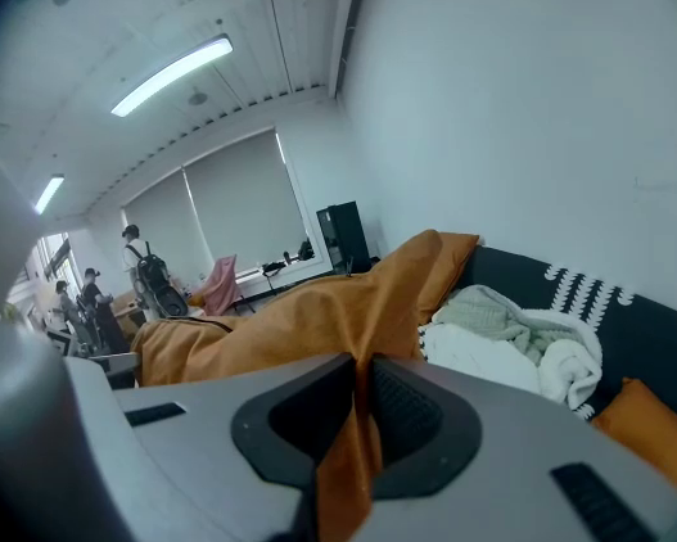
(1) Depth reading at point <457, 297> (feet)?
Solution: 2.6 feet.
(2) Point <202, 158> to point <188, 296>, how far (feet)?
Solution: 7.7 feet.
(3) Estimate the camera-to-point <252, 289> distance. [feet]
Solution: 10.6 feet.
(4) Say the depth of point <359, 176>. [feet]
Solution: 8.9 feet.
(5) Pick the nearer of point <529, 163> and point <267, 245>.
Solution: Point <529, 163>.
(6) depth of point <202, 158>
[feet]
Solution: 9.0 feet.
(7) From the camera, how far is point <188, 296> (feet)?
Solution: 9.9 feet.
